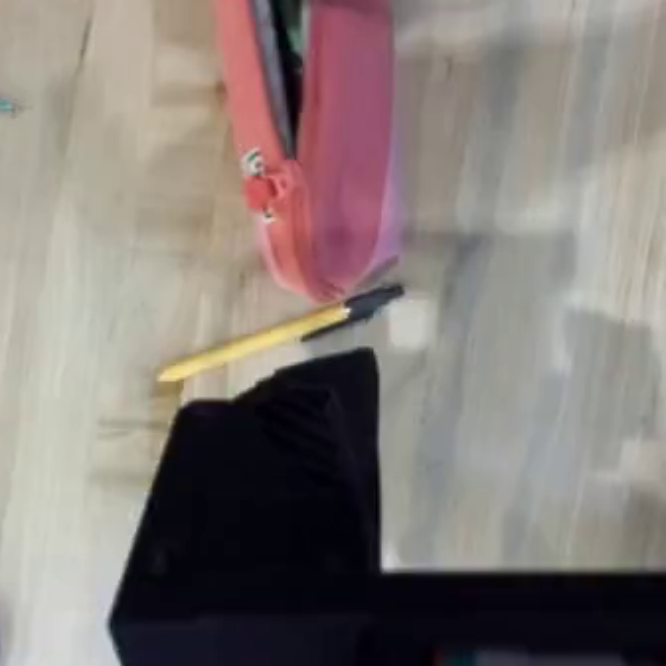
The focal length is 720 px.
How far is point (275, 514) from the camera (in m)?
0.134
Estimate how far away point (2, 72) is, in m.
0.418
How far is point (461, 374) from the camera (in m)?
0.406
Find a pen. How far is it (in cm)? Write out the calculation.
Location: (356, 309)
Opposite edges: (158, 380), (403, 292)
Span in pixels = sqrt((403 - 158)**2 + (380 - 292)**2) = 260 px
Physical span ~ 14.7 cm
Depth = focal length * physical span / span in pixels = 720 * 14.7 / 260 = 40.7 cm
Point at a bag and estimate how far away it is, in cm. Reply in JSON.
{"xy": [305, 32], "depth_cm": 32.1}
